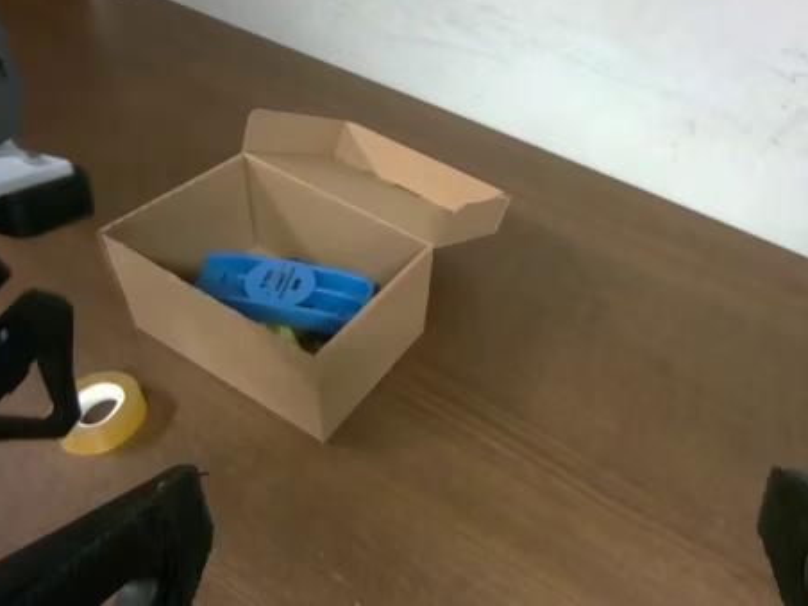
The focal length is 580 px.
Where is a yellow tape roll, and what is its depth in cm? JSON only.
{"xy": [95, 437], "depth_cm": 38.4}
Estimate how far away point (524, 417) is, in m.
0.465
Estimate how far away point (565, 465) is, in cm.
44.0
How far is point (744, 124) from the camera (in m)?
0.625
